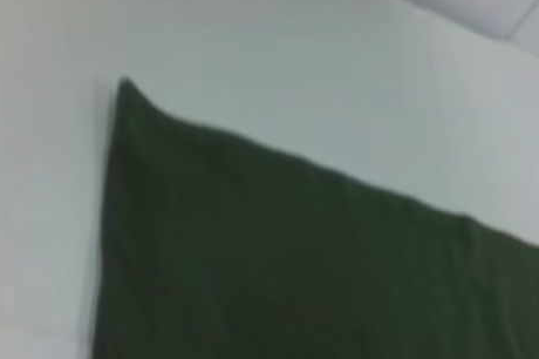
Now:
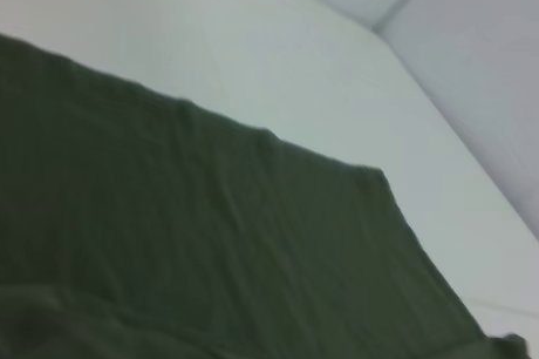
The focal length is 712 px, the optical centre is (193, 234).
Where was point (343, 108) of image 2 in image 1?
out of view
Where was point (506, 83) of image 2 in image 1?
out of view
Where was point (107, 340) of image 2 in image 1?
out of view
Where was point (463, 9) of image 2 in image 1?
out of view
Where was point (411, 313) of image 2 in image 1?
out of view
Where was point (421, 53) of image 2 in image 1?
out of view
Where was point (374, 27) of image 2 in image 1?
out of view
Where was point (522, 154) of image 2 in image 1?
out of view
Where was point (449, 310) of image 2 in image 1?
out of view
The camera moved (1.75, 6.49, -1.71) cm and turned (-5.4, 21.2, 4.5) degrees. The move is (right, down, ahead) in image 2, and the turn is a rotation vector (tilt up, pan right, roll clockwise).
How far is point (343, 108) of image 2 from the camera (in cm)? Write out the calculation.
Same point in image 1: out of view, so can't triangulate
Depth by eye ≈ 78.2 cm
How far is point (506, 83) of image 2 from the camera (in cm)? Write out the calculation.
Same point in image 1: out of view, so can't triangulate
Depth by eye ≈ 97.7 cm
